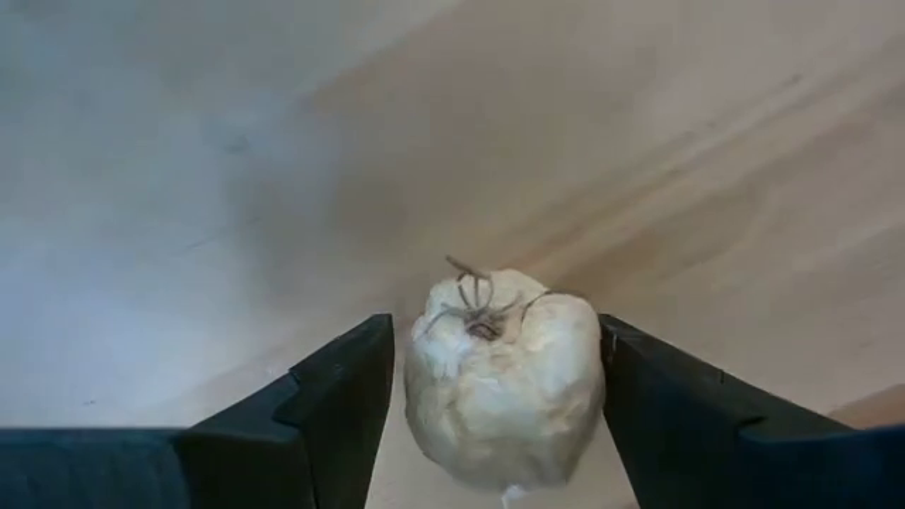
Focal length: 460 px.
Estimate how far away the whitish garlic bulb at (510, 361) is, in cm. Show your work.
True span ~ 4.5 cm
Edge pixels: (460, 479), (543, 284)
Span in pixels = sqrt((543 - 460)**2 + (479 - 284)**2) = 212 px
Depth = focal length * true span / span in pixels = 460 * 4.5 / 212 = 9.8 cm
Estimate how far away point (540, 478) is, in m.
0.09
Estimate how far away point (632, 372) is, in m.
0.08
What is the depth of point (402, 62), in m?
0.10
